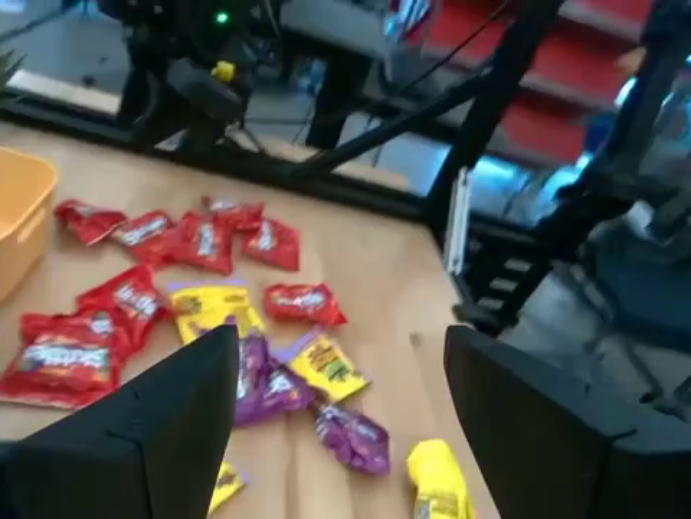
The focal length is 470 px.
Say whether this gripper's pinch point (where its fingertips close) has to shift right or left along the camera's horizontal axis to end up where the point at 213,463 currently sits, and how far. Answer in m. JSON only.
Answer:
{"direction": "left", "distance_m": 0.026}

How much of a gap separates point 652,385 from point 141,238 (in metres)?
2.38

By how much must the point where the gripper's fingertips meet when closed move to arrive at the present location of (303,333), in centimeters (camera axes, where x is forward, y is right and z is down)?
(34.5, -4.4, 5.2)

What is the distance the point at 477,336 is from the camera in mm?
99

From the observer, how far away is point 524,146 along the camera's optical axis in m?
3.09

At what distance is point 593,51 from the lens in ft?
9.44

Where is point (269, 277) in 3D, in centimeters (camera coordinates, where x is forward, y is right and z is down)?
(50.9, -8.4, 2.0)

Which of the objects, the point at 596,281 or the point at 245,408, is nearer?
the point at 245,408

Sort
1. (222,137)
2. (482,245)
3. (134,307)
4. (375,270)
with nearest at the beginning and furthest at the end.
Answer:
(134,307) < (375,270) < (222,137) < (482,245)

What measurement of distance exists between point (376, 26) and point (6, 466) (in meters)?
1.40

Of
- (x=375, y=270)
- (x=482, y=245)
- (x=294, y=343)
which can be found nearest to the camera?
(x=294, y=343)

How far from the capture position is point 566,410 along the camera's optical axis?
6.8cm

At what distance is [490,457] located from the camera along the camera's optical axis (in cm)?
8.9

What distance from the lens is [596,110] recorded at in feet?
9.92

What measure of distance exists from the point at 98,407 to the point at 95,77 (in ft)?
10.00

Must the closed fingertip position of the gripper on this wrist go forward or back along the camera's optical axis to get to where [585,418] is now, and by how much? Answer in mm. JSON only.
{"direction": "back", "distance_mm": 44}

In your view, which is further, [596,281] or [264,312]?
[596,281]

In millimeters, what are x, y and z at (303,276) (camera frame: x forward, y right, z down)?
(533, -50, 19)

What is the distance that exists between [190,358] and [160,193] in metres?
0.53

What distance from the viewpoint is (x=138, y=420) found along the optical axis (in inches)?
2.33

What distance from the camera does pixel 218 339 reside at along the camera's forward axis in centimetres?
9.3

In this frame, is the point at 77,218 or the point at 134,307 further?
the point at 77,218

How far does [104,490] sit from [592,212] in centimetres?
84.7

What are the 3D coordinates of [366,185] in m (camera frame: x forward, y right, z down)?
(0.752, 0.032, -0.118)

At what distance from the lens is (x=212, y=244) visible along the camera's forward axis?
19.47 inches

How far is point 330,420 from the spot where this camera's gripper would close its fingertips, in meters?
0.28

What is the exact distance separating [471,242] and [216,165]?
424 millimetres
